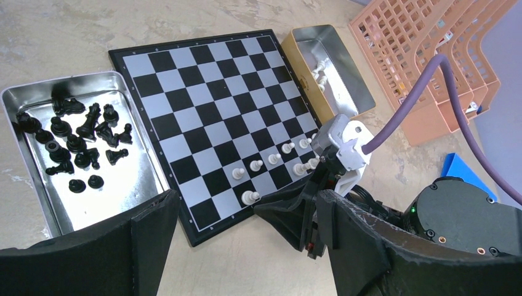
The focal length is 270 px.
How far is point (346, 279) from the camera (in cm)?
10.5
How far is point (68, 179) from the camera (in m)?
0.300
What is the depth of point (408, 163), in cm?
56.3
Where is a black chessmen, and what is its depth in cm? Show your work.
Pixel: (85, 129)
Edges: (84, 138), (91, 105)
Span in pixels = √((91 − 84)² + (138 − 105)²) = 34 px
Real span ≈ 4.2 cm
Depth = focal length × real span ÷ span in pixels = 270 × 4.2 ÷ 34 = 33.4 cm
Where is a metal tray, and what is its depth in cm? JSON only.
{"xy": [135, 179], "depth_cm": 33.1}
